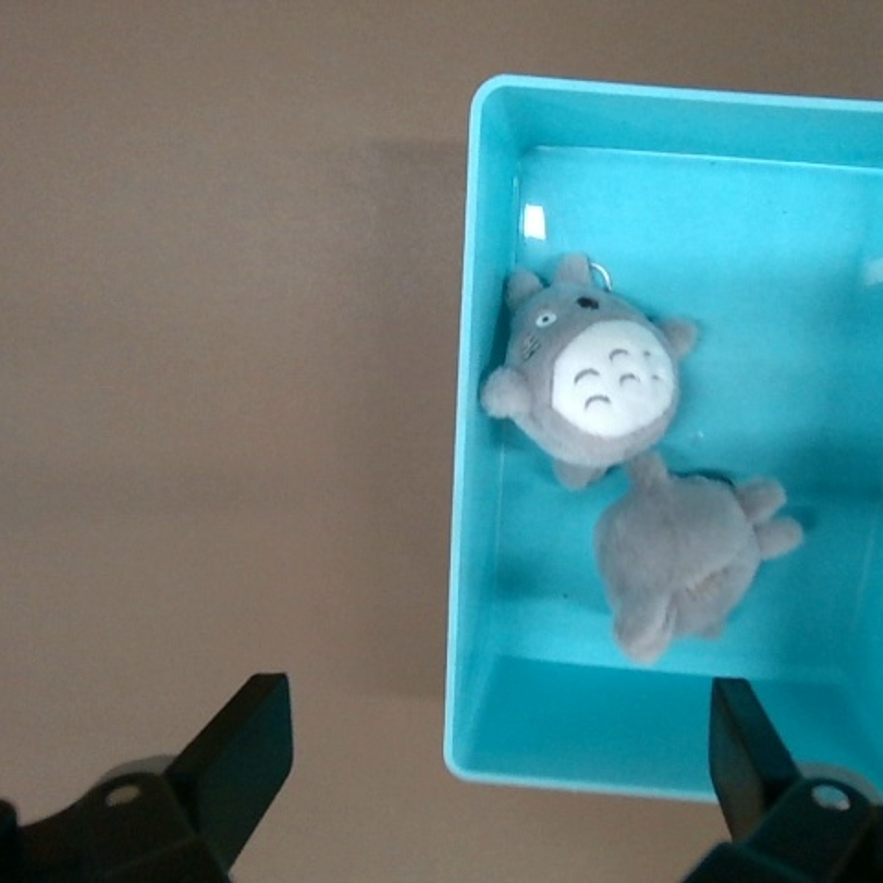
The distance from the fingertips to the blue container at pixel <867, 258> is 324 millimetres.
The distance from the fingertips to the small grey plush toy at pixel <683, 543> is 207 millimetres.
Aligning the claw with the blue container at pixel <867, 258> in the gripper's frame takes 181 millimetres to the right and 144 millimetres up.
